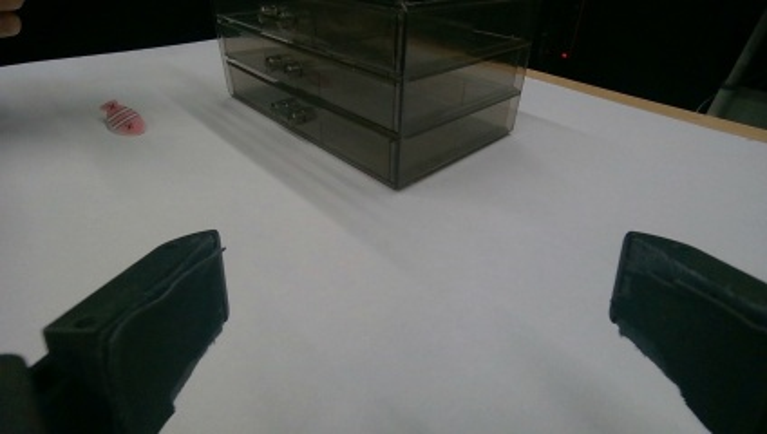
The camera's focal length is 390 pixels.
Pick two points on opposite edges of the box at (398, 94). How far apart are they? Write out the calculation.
Physical size ≈ 25.7 cm
Endpoints: (232, 94), (520, 94)
Apparent size = 520 − 232 = 288 px
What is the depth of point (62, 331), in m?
0.05
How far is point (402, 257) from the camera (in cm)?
20.0
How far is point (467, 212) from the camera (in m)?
0.23
